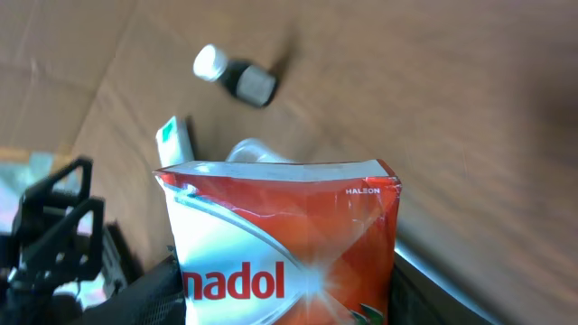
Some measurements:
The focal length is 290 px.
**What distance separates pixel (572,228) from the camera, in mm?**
It's about 216 millimeters away.

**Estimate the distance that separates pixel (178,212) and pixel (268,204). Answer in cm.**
Around 2.4 centimeters, point to point.

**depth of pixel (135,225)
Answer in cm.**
That's 55.6 centimeters.

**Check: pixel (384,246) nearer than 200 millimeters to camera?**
Yes

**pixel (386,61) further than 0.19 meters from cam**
Yes

